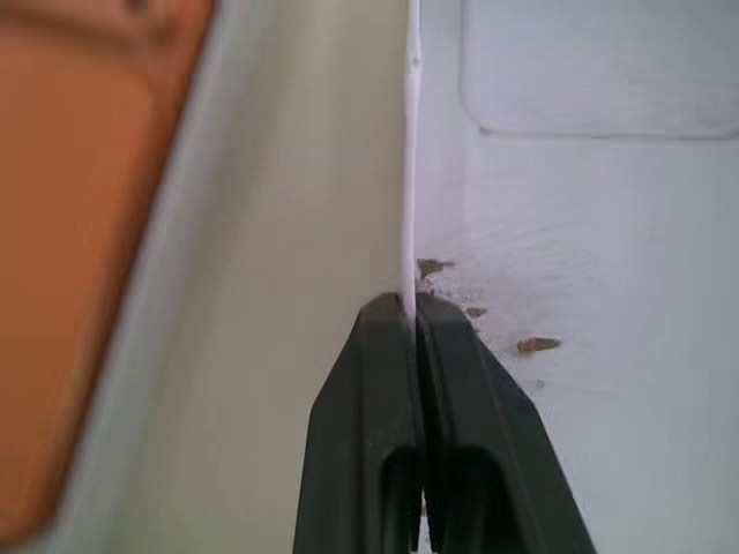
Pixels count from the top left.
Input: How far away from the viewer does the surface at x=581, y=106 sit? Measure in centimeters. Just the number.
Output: 11.7
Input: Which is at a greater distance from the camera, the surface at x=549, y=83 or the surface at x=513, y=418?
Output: surface at x=549, y=83
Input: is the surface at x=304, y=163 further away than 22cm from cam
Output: no
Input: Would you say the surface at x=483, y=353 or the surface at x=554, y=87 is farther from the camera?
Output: surface at x=554, y=87
